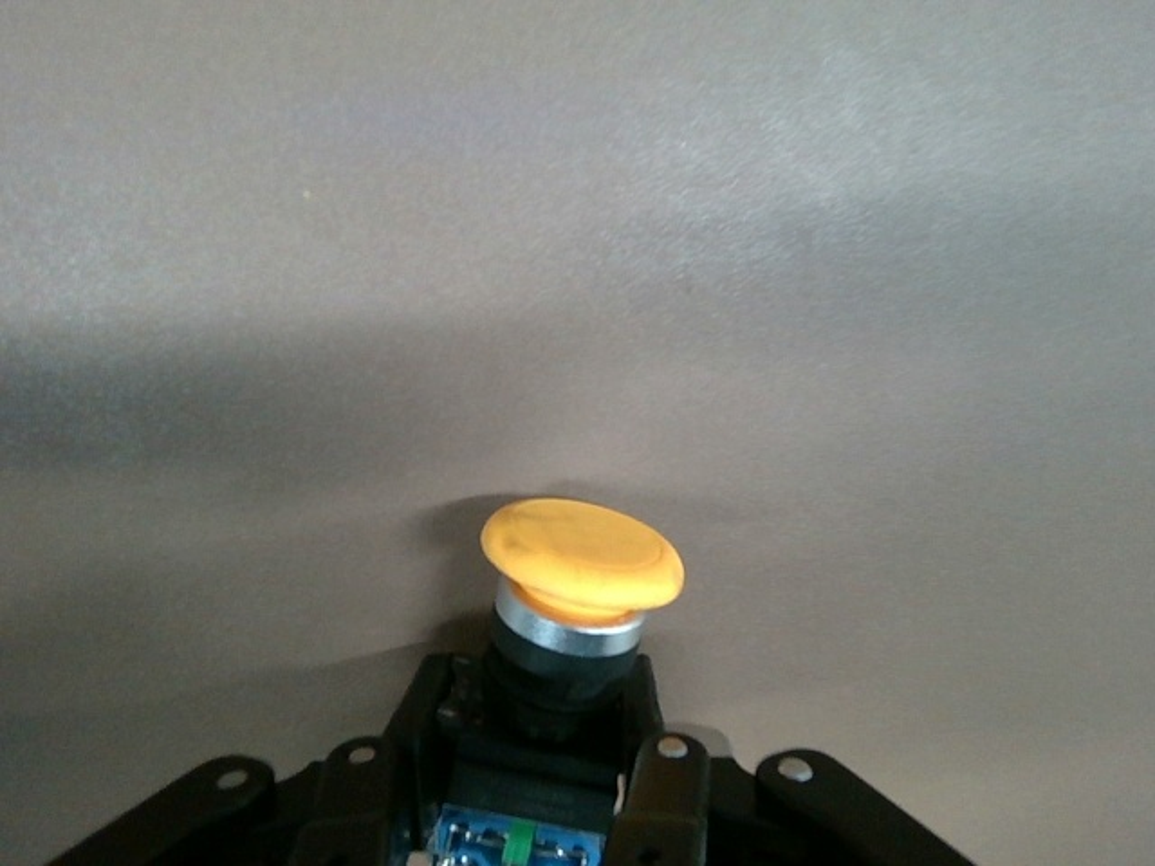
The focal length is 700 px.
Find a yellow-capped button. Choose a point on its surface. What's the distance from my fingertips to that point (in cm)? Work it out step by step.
Where the fingertips would meet: at (535, 690), depth ≈ 16.4 cm
Yellow-capped button: at (587, 563), depth ≈ 12.8 cm
Forward = object depth − fingertip depth = 12.8 − 16.4 = -3.6 cm
Right of the fingertips ≈ 1.2 cm
Down from the fingertips ≈ -3.6 cm
Straight-line distance = √(forward² + right² + down²) = √((-3.6)² + 1.2² + (-3.6)²) = 5.2 cm
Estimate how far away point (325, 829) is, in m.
0.09
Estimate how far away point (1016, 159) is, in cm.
15.4
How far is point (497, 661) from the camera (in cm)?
13.7
